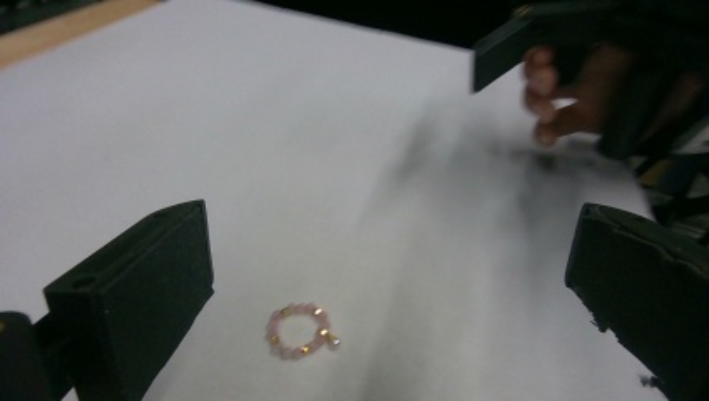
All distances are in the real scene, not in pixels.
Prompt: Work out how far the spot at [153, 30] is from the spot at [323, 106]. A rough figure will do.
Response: Around 21 cm, point to point.

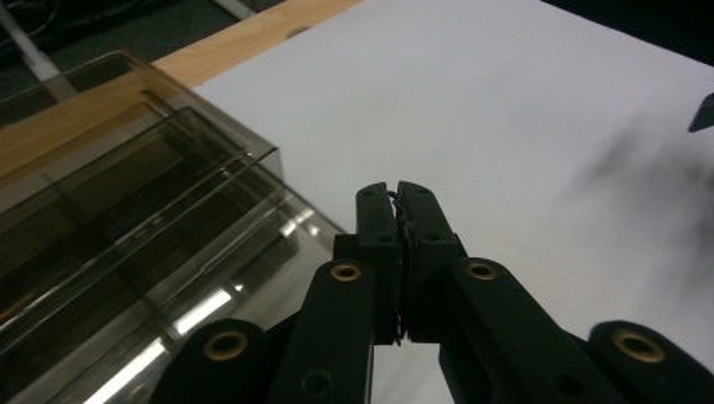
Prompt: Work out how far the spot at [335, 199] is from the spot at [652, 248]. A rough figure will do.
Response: Around 24 cm, point to point.

